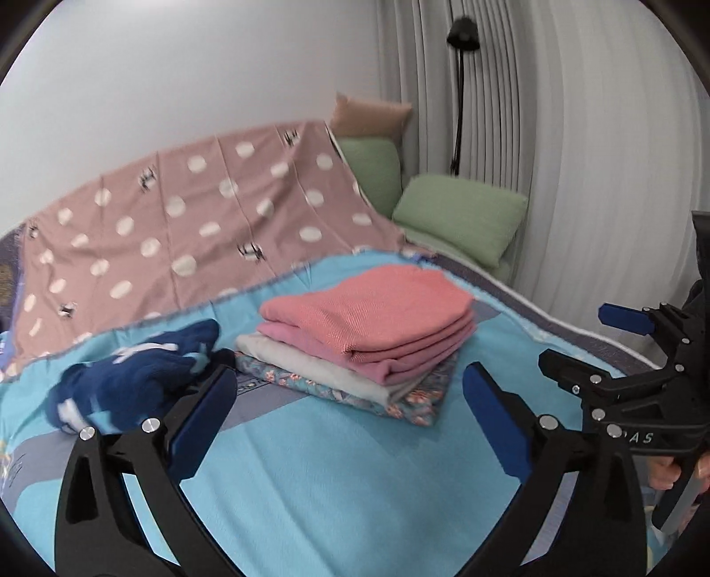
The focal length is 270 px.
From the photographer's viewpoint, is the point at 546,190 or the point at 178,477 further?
the point at 546,190

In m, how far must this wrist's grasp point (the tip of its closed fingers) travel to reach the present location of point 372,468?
0.142

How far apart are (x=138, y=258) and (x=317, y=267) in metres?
0.545

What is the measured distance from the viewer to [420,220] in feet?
3.381

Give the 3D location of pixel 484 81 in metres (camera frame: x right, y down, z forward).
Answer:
(0.529, -0.825, 0.758)

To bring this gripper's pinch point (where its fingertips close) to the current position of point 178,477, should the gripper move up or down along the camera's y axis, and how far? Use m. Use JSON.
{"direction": "down", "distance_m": 0.020}

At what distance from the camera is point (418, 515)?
0.155 meters

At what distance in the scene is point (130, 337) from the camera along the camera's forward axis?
438 mm

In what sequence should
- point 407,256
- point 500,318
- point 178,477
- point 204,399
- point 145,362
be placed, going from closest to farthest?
1. point 178,477
2. point 204,399
3. point 145,362
4. point 500,318
5. point 407,256

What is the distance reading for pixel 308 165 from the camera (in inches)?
38.43

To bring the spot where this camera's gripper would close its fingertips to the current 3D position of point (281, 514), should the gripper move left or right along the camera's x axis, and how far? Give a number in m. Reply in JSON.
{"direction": "left", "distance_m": 0.057}

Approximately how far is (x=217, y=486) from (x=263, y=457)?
0.056m

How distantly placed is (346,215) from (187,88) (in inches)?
34.96

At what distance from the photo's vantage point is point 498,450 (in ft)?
0.230

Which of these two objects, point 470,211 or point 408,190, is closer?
point 470,211

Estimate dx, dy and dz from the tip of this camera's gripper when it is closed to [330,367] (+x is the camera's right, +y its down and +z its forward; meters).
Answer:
(-0.020, 0.042, 0.125)

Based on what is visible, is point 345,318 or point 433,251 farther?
point 433,251

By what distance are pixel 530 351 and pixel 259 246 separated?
71.8 centimetres

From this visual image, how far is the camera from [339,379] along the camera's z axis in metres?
0.243

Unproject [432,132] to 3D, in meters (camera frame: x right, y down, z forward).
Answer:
(0.383, -0.738, 1.109)

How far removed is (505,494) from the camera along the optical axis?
0.509 ft

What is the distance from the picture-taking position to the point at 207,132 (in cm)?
86.6

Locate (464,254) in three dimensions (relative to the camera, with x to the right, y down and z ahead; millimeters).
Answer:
(379, -113, 863)

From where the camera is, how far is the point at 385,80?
3.886 ft

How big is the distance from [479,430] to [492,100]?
112.1 cm

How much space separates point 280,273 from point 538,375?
601mm

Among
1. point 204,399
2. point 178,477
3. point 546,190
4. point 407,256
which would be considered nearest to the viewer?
point 178,477
